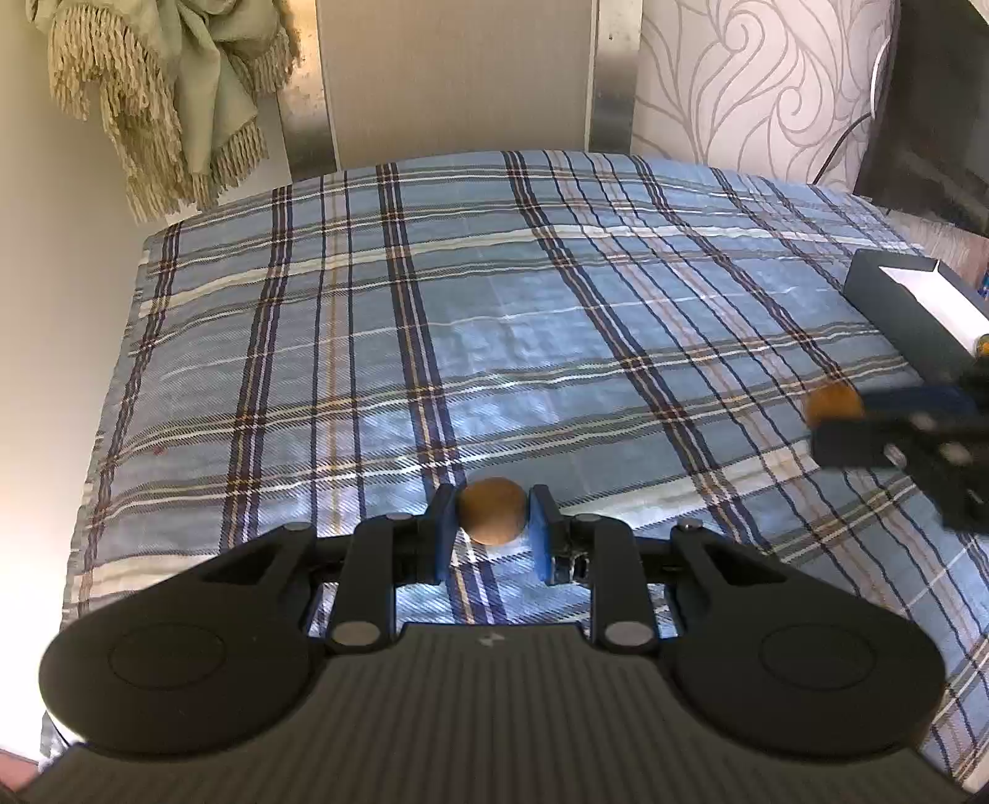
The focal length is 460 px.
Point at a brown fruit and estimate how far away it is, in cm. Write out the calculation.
Location: (492, 503)
Endpoints: (491, 477), (491, 545)
Apparent size = 545 − 477 = 68 px
Actual size ≈ 2.2 cm
Distance = focal length × actual size / apparent size = 460 × 2.2 / 68 = 14.9 cm
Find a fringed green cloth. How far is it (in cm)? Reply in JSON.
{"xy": [180, 71], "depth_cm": 23.2}
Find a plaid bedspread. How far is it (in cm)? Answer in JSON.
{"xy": [612, 330], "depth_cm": 24.6}
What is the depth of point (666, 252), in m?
0.315
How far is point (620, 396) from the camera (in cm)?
21.0
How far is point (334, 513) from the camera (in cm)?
16.7
